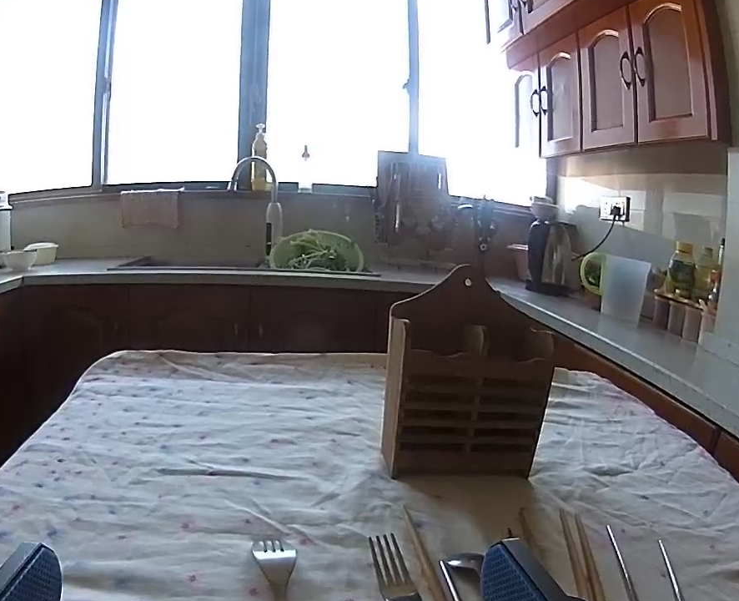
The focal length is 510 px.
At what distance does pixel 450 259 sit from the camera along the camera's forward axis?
1.856 m

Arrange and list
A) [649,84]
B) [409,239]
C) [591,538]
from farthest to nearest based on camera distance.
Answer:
1. [409,239]
2. [649,84]
3. [591,538]

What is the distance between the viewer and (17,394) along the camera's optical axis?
125.4cm

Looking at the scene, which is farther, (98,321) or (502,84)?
(502,84)

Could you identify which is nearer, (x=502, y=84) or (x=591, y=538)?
(x=591, y=538)

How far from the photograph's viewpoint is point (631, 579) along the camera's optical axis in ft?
1.002

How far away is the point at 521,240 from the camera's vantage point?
6.318ft

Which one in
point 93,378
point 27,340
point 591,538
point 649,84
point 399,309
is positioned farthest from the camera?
point 27,340

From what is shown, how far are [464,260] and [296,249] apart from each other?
1.993 ft

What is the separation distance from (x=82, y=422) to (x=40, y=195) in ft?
6.005

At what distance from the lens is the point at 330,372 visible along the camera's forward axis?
0.687m

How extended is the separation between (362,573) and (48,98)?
236.9 cm

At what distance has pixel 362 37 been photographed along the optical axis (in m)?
2.042

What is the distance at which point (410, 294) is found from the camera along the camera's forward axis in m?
1.451

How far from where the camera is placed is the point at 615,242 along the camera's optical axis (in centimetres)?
173.8

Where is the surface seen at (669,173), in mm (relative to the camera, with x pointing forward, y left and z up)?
(1422, -973, 443)

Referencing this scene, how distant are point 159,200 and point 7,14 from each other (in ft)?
4.497

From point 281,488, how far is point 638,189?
1.684 m

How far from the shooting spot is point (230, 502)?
0.360 m

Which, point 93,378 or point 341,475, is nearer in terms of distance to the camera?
point 341,475

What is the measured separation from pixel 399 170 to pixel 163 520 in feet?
5.247

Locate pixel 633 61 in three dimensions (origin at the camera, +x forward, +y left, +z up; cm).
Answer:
(115.5, -73.4, 66.6)

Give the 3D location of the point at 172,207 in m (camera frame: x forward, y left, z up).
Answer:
(1.819, 0.720, 0.369)
